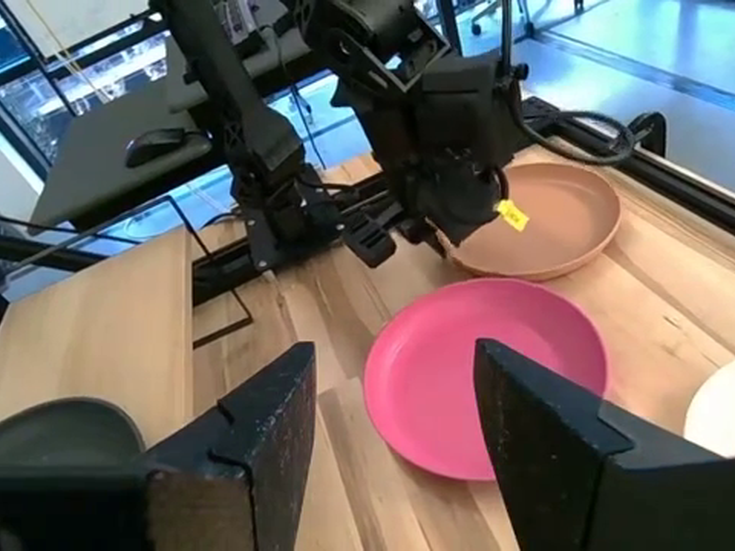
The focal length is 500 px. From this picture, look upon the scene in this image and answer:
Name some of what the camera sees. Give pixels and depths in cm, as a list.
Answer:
- tan plate (547, 222): 55.1 cm

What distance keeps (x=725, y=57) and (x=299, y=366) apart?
3018mm

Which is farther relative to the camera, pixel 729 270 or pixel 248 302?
pixel 248 302

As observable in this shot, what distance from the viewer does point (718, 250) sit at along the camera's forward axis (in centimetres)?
45.7

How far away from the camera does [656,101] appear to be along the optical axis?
2289mm

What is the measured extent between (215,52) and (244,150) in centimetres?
9.9

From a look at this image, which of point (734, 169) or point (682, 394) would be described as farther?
point (734, 169)

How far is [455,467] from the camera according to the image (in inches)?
14.72

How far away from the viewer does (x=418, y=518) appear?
1.193ft

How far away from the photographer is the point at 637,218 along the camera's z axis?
51.5 centimetres

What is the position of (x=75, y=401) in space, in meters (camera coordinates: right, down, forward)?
(-0.183, 0.079, 0.303)

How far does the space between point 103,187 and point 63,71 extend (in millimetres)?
2487

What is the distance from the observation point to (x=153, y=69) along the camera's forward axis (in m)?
2.885

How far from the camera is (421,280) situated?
1.783 ft

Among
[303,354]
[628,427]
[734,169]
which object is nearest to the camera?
[628,427]

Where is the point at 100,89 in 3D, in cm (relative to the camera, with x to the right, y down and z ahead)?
(-157.6, -109.8, 285.5)

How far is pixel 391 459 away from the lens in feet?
1.322

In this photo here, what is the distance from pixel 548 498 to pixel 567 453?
10mm
